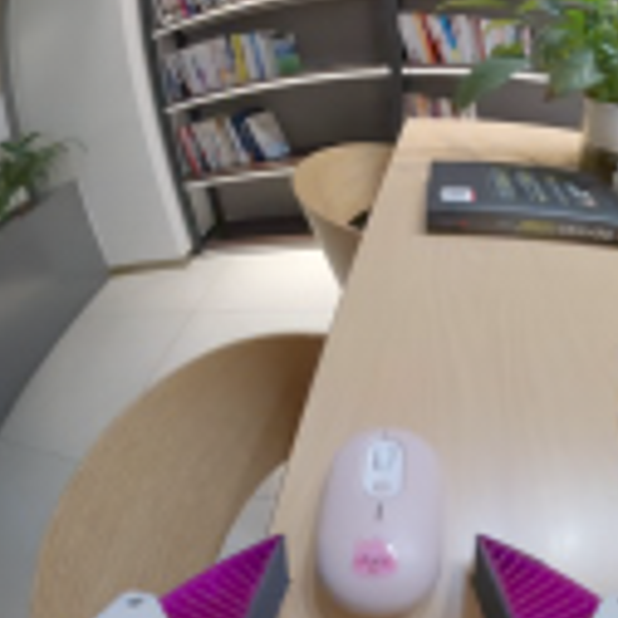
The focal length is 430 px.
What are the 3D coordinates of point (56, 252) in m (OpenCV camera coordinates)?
(-1.369, -0.354, 2.000)

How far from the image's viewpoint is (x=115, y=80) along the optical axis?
1682 millimetres

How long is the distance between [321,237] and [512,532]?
1.669ft

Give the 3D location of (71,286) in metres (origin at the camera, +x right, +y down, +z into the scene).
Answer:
(-1.331, -0.172, 2.121)

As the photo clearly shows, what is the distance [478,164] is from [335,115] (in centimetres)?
164.9

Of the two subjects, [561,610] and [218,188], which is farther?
[218,188]

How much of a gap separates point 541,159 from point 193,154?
1.865 meters

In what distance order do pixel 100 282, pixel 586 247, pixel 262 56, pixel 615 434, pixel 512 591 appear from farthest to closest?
pixel 100 282, pixel 262 56, pixel 586 247, pixel 615 434, pixel 512 591

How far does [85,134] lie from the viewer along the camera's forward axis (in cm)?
189.6

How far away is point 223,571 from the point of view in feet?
0.378

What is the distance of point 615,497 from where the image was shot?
17.5 cm

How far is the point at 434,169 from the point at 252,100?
71.51 inches

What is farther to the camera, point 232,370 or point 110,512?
point 232,370

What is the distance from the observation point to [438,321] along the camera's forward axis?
1.059 ft

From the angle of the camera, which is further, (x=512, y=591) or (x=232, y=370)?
(x=232, y=370)

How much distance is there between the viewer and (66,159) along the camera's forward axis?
79.21 inches

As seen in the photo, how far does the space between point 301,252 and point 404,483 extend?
6.568ft

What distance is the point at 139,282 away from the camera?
2.281 meters

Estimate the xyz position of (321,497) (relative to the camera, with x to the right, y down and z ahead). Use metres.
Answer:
(0.004, 0.095, 0.204)

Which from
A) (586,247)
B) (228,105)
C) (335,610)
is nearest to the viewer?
(335,610)

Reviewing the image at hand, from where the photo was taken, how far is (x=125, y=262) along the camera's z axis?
2376 millimetres

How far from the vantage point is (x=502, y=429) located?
23.2cm

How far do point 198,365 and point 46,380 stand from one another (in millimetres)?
1836
